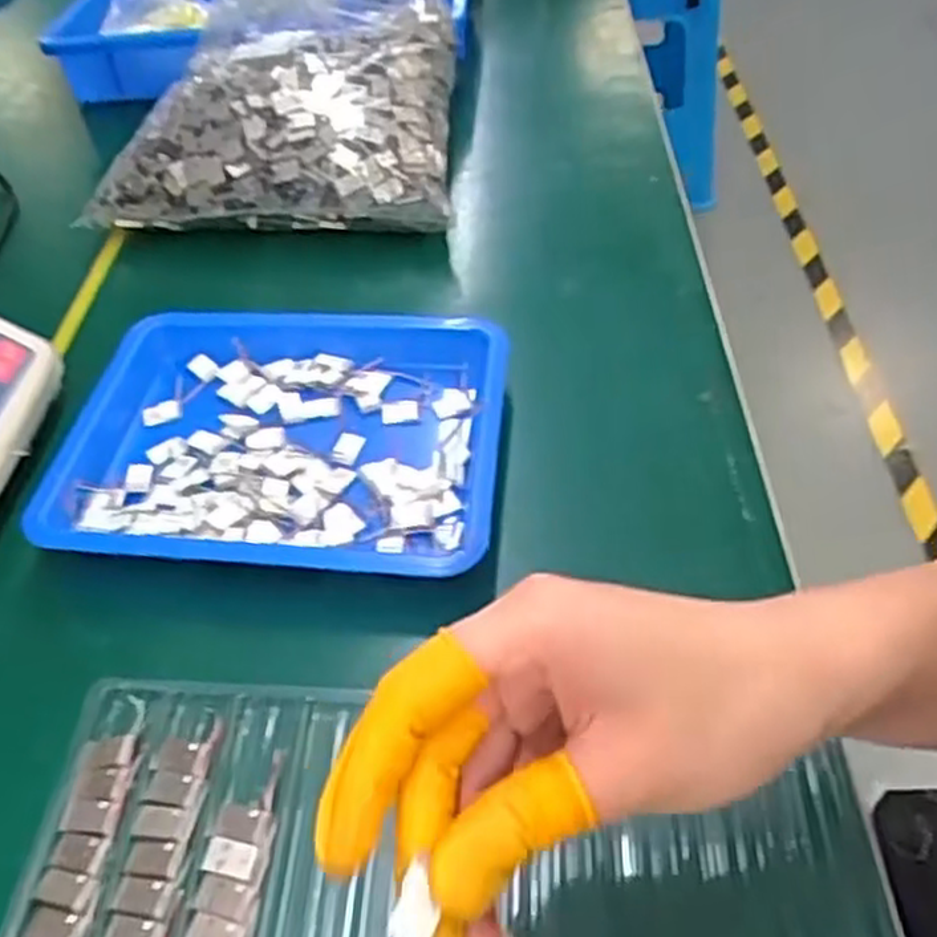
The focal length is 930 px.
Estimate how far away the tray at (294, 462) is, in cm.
47.1
